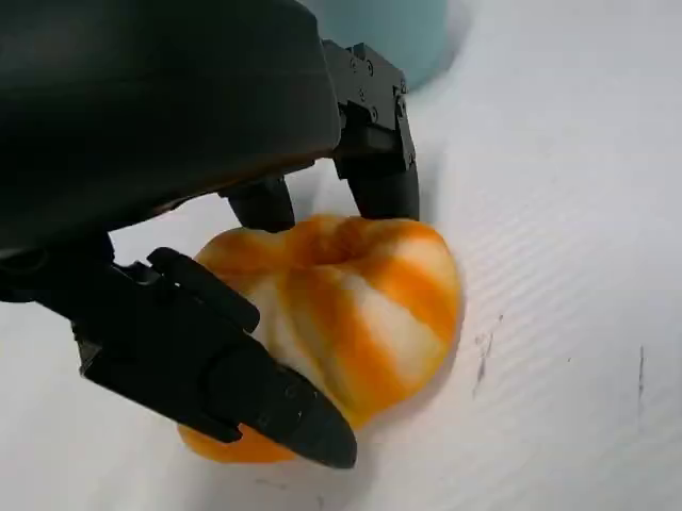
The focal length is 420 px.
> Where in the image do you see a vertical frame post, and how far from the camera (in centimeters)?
I can't answer that: there isn't a vertical frame post in the photo.
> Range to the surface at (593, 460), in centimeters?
Roughly 11.6cm from the viewpoint.
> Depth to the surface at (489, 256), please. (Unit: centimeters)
About 15.5cm from the camera.
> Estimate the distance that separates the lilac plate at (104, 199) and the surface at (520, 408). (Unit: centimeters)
I'd need a view that shows the lilac plate, and this one doesn't.
